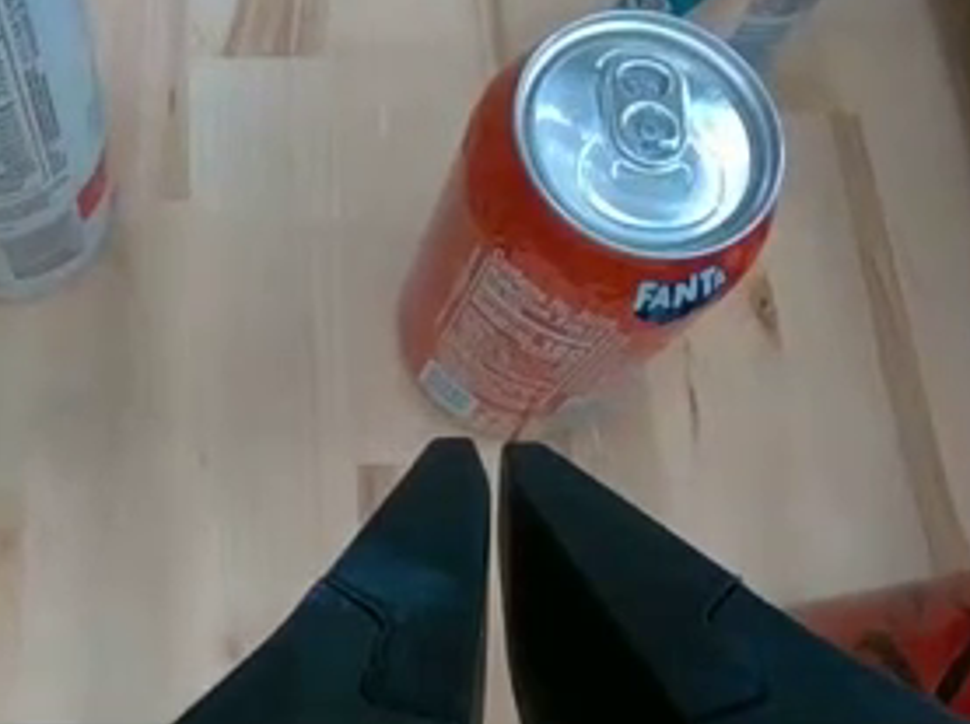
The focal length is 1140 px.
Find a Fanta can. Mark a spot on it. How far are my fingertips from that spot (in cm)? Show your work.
Where the fingertips would meet: pixel (516, 495), depth: about 10.9 cm
Fanta can: pixel (597, 211), depth: about 21.2 cm
Forward = object depth - fingertip depth = 21.2 - 10.9 = 10.3 cm
Right of the fingertips: about 2.5 cm
Down from the fingertips: about -3.5 cm
Straight-line distance = sqrt(forward^2 + right^2 + down^2) = sqrt(10.3^2 + 2.5^2 + (-3.5)^2) = 11.2 cm
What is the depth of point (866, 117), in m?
0.38
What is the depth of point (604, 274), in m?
0.21
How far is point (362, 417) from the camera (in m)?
0.32
